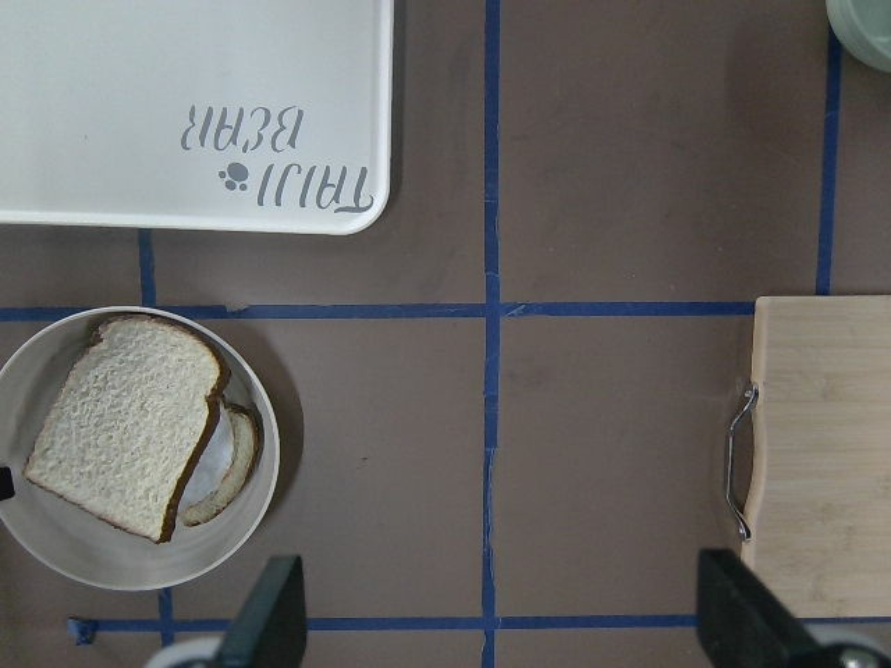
(1) Could you tell me how far to the left or right the bread at pixel (134, 414) is from the fingers in mm? Roughly is fine.
Solution: left: 229
(2) Could you tell me how far to the left or right the plate at pixel (75, 543) is from the fingers in mm? Roughly is fine.
Solution: left: 282
(3) Could you tell me how far to the left or right the tray at pixel (196, 114) is from the fingers in mm? Roughly is fine.
Solution: left: 185
(4) Advance the TCP 690mm along its approach direction: would it remain short of the tray at pixel (196, 114)? Write 1 for yes and 0 for no.
Solution: 0
